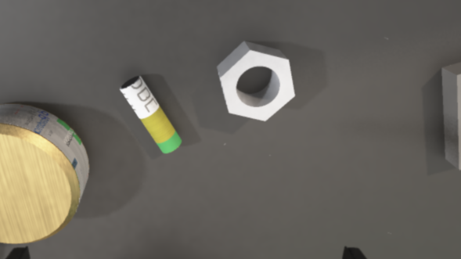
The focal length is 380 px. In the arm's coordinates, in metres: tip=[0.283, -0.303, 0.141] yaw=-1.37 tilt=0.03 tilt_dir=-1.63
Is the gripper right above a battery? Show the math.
Battery: pixel (151, 114)
Where the gripper would land: (181, 105)
Gap right in the picture ~ -0.017 m
Gap up in the picture ~ 0.000 m
Picture right, in the arm's axes = (cos(yaw), sin(yaw)) = (cos(-1.37), sin(-1.37)) = (0.199, -0.980)
Picture up, in the arm's axes = (-sin(yaw), cos(yaw)) = (0.980, 0.199)
Move = gap right * picture right + gap up * picture up = -0.017 * (0.199, -0.980) + 0.000 * (0.980, 0.199) = (-0.003, 0.017) m
Goal = tip + move = (0.283, -0.303) + (-0.003, 0.017) = (0.280, -0.286) m
Distance to move = sqrt((-0.003)**2 + 0.017**2) = 0.017 m
Lined up (within 0.02 m)? 0.017 < 0.02, so yes
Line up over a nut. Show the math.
Nut: pixel (264, 97)
Where the gripper would land: (181, 105)
Gap right in the picture ~ 0.050 m
Gap up in the picture ~ 0.009 m
Picture right, in the arm's axes = (cos(yaw), sin(yaw)) = (cos(-1.37), sin(-1.37)) = (0.199, -0.980)
Picture up, in the arm's axes = (-sin(yaw), cos(yaw)) = (0.980, 0.199)
Move = gap right * picture right + gap up * picture up = 0.050 * (0.199, -0.980) + 0.009 * (0.980, 0.199) = (0.019, -0.047) m
Goal = tip + move = (0.283, -0.303) + (0.019, -0.047) = (0.302, -0.350) m
Distance to move = sqrt(0.019**2 + (-0.047)**2) = 0.051 m
Lined up already (within 0.02 m)? 0.051 >= 0.02, so no
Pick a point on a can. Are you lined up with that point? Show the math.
Can: pixel (11, 174)
Where the gripper would land: (181, 105)
Gap right in the picture ~ -0.096 m
Gap up in the picture ~ -0.026 m
Picture right, in the arm's axes = (cos(yaw), sin(yaw)) = (cos(-1.37), sin(-1.37)) = (0.199, -0.980)
Picture up, in the arm's axes = (-sin(yaw), cos(yaw)) = (0.980, 0.199)
Move = gap right * picture right + gap up * picture up = -0.096 * (0.199, -0.980) + (-0.026) * (0.980, 0.199) = (-0.045, 0.089) m
Goal = tip + move = (0.283, -0.303) + (-0.045, 0.089) = (0.238, -0.214) m
Distance to move = sqrt((-0.045)**2 + 0.089**2) = 0.100 m
Lined up (within 0.02 m)? 0.100 >= 0.02, so no
